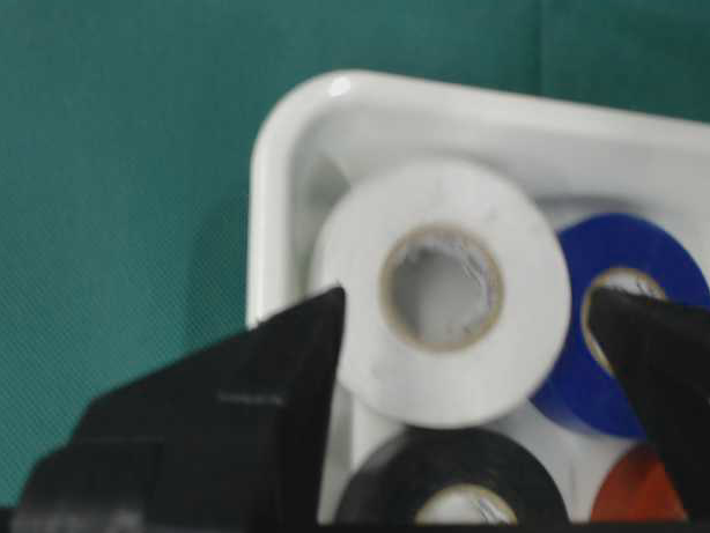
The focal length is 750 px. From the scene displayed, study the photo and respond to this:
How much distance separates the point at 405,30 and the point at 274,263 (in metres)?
0.12

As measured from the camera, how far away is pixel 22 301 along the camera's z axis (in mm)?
211

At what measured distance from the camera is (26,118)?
0.22 meters

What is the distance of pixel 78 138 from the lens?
22.3 centimetres

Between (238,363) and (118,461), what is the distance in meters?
0.03

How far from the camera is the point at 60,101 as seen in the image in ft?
0.73

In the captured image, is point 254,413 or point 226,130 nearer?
point 254,413

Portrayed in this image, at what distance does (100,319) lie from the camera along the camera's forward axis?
21.7 cm

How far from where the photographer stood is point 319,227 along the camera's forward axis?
0.24m

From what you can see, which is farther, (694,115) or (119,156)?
(694,115)

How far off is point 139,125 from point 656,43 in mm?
206

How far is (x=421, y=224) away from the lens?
21.7 centimetres

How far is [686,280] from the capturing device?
25.5 centimetres

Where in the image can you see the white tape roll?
(443,291)

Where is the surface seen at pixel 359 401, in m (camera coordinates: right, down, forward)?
(0.001, 0.043, 0.237)

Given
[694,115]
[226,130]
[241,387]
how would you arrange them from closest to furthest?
1. [241,387]
2. [226,130]
3. [694,115]

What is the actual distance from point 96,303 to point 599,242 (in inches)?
6.28

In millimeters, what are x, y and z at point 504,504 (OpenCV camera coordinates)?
(43, 69, 217)
